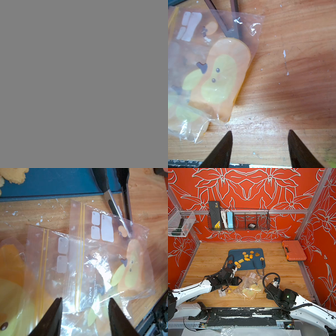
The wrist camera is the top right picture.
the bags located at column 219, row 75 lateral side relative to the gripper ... left
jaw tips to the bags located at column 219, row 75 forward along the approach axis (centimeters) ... 9
